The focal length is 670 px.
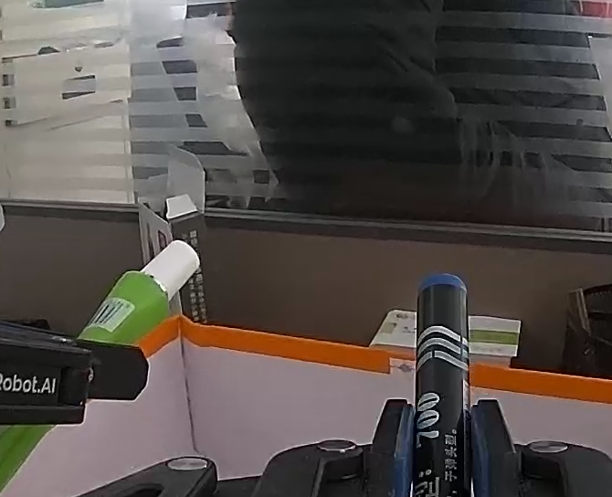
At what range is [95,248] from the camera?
1.848 feet

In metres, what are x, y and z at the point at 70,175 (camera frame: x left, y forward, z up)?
(0.206, 0.566, 0.062)

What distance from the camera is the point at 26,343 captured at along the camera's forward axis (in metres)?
0.152

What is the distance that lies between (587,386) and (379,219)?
21.4cm

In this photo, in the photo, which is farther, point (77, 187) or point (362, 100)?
point (77, 187)

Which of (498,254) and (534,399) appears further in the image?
(498,254)

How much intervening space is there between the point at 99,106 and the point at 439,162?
0.280 meters

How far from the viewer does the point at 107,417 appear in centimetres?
35.0

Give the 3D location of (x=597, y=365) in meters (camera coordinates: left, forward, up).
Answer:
(-0.163, 0.355, -0.067)

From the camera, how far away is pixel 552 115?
418 millimetres

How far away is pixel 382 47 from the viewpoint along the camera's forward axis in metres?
0.443

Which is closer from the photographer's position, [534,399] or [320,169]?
[534,399]

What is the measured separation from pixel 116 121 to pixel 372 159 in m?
0.214

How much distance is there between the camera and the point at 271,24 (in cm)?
46.4

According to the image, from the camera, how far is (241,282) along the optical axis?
52.6 cm

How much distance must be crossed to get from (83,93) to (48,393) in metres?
0.430

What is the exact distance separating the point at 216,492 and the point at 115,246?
48.9 cm

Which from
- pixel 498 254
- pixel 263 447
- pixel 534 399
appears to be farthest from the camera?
pixel 498 254

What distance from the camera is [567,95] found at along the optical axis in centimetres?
41.0

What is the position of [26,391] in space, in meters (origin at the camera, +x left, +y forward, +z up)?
(0.068, 0.151, -0.033)

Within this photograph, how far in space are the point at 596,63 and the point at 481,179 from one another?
110mm

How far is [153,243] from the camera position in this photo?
480mm

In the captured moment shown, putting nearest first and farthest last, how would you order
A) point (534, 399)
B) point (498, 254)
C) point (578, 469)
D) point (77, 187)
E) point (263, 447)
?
point (578, 469), point (534, 399), point (263, 447), point (498, 254), point (77, 187)
